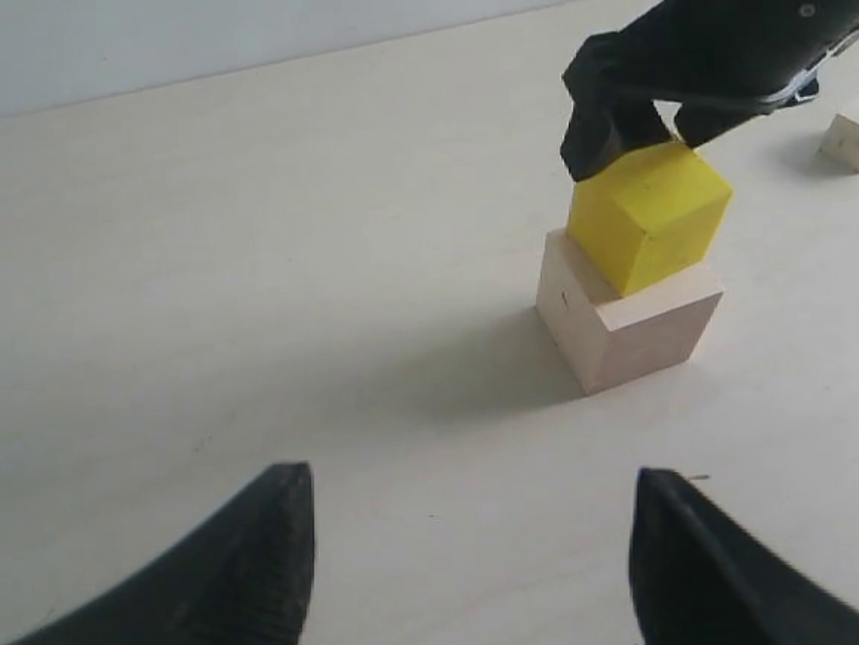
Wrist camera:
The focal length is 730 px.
If the small wooden cube at pixel (614,338) swapped spots with whatever lies at the centre of the frame, would the centre item head left or right? Answer: right
Which side edge of the image is the yellow cube at pixel (646,216) close to, right or left? Answer: right
If the camera swivels sideways, in which direction, right or left, does the small wooden cube at pixel (614,338) get centred before it is lost? Answer: right
Which edge of the yellow cube at pixel (646,216), right or left as the camera sees it, should a person grab to hold it at the end farthest from the gripper? Answer: right
